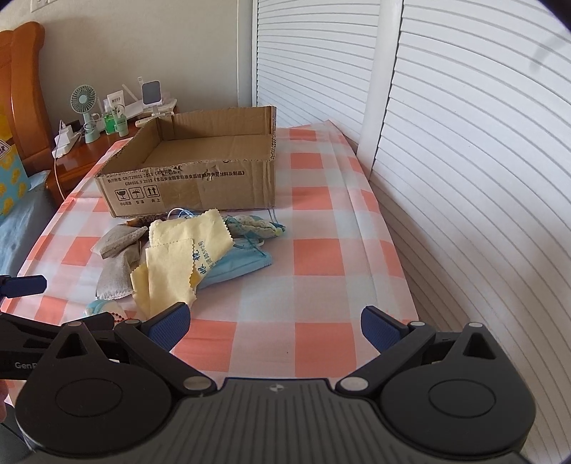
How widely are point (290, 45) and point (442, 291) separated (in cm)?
76.3

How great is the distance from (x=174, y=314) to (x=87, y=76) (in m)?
1.130

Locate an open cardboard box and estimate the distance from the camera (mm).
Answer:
[192, 178], 313 mm

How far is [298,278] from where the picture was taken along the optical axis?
28.2 centimetres

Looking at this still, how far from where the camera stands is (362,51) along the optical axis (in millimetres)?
415

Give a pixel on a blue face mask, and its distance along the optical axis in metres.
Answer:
(239, 264), 0.275 metres

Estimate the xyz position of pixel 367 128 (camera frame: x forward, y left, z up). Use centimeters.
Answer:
(44.5, -17.0, 21.8)

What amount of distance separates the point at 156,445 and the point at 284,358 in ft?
0.643

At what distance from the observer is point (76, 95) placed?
593 mm

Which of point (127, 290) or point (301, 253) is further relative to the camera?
point (301, 253)

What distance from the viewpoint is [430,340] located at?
0.075 meters

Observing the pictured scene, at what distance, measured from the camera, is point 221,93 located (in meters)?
1.003

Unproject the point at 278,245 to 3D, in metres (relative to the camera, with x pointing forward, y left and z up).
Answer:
(0.316, -0.002, -0.001)

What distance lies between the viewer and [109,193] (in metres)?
0.317

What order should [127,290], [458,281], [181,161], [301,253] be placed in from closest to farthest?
[127,290], [301,253], [458,281], [181,161]

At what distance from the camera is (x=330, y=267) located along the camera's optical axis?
0.291 metres

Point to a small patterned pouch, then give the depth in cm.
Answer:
(257, 223), 29.2 cm

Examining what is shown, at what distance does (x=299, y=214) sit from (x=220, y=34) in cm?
96.0

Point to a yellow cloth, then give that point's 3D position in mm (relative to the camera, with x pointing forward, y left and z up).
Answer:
(175,261), at (252, 101, -16)

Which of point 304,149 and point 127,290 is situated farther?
point 304,149

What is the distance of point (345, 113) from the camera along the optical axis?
54.8 centimetres
